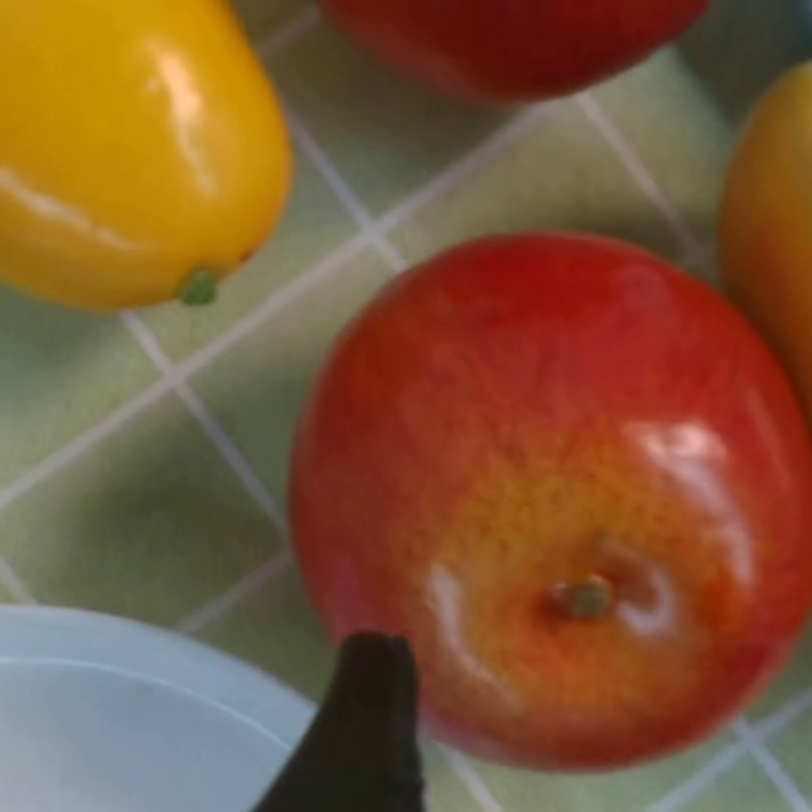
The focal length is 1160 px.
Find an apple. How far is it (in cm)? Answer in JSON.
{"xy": [555, 482], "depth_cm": 14.6}
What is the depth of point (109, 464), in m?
0.223
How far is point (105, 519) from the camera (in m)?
0.223
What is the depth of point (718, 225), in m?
0.189
